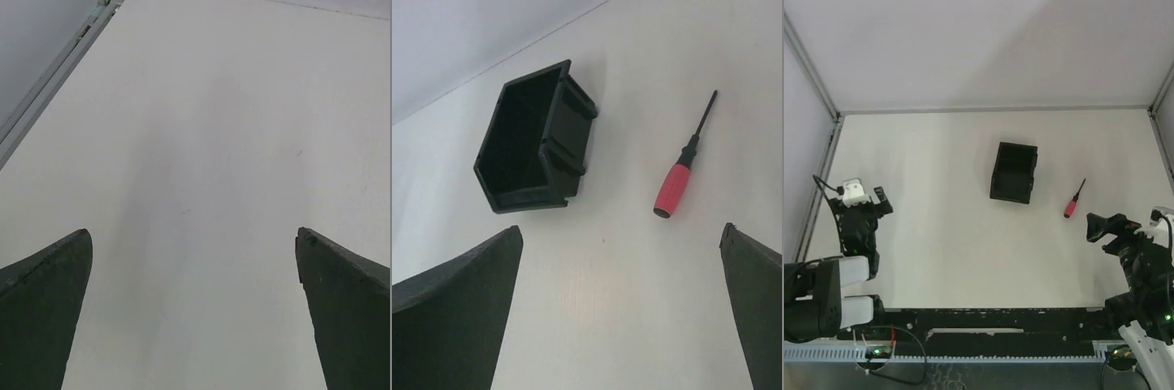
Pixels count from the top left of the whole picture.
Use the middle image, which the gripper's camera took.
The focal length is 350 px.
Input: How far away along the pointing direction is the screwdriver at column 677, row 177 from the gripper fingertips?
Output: 15 centimetres.
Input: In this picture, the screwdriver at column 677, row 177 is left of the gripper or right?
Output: Right.
